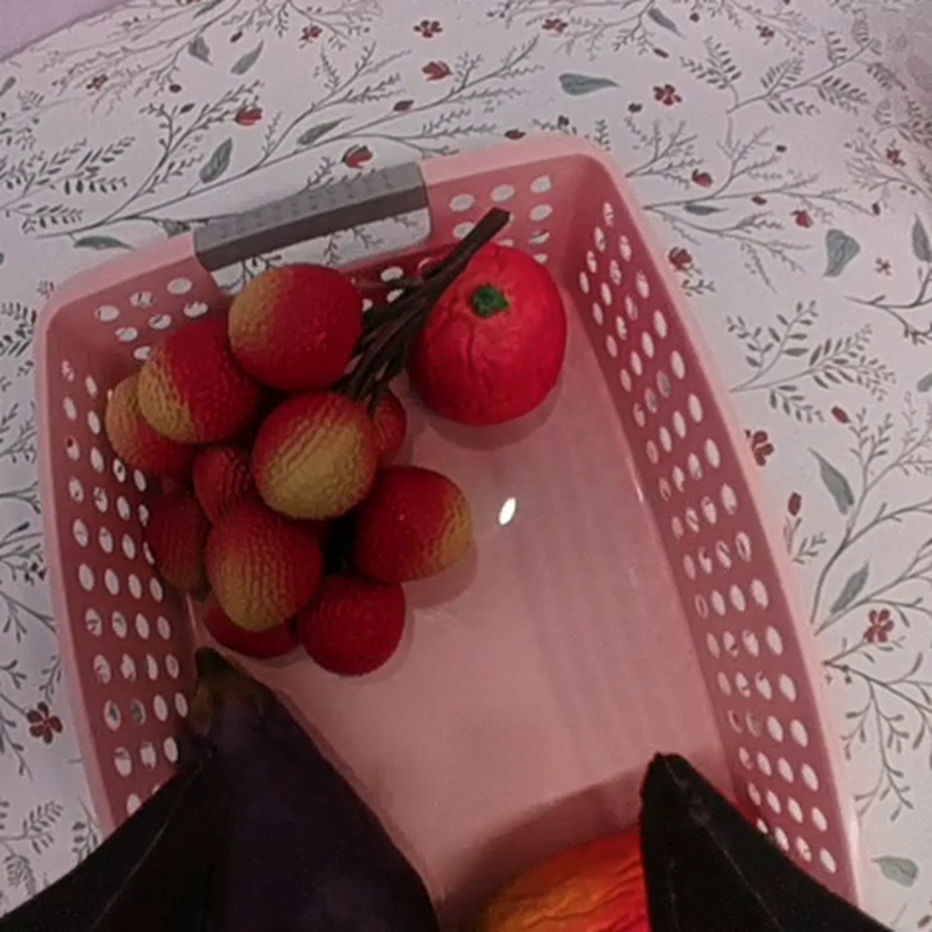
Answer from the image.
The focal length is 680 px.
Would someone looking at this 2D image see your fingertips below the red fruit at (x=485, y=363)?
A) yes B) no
A
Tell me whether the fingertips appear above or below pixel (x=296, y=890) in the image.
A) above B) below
A
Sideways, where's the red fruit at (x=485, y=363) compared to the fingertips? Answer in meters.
0.016 m right.
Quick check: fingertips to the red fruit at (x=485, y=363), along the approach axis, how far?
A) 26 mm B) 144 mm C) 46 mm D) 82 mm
B
